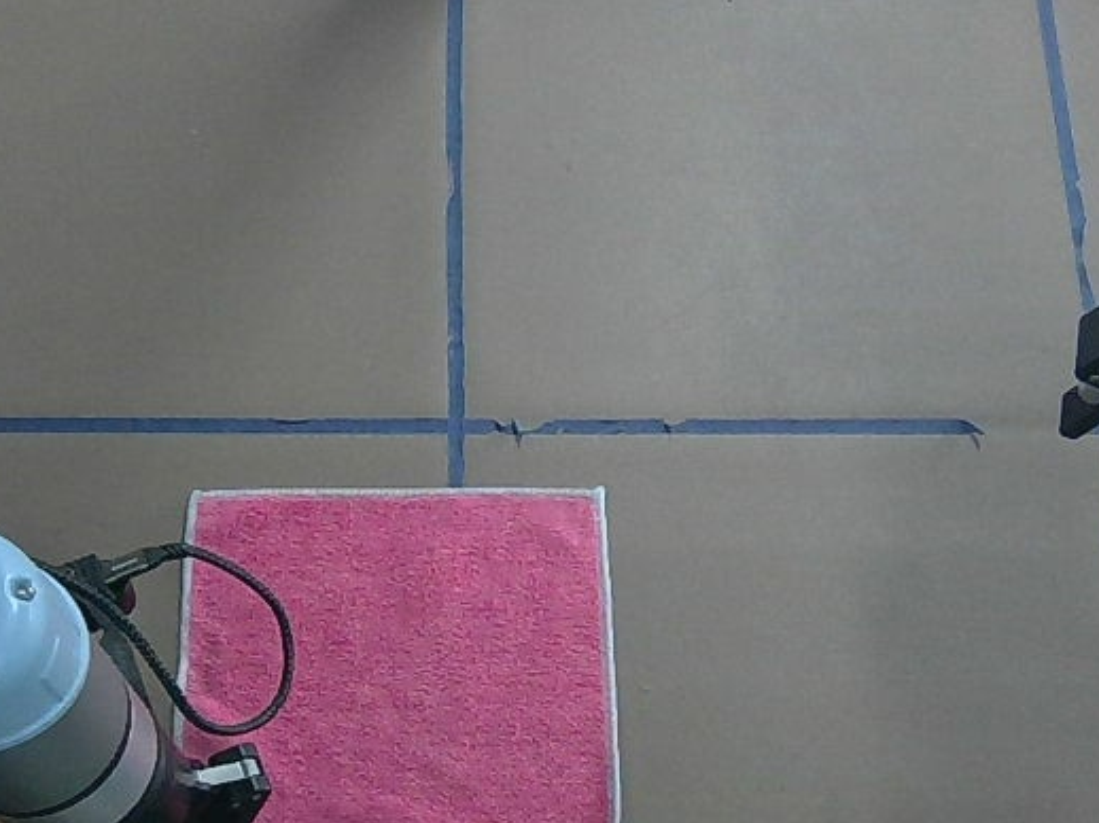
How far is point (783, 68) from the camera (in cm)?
99.0
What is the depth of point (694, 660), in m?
0.848
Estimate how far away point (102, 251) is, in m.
0.937
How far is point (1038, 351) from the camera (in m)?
0.924
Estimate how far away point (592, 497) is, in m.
0.881
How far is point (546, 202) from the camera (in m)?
0.958
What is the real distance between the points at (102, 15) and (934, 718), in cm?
71.2
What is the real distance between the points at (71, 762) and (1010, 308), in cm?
66.4
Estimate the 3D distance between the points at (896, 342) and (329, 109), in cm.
39.8
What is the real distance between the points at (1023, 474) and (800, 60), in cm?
32.2
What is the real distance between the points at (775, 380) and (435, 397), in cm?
20.7
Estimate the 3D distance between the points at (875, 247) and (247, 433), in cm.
41.3
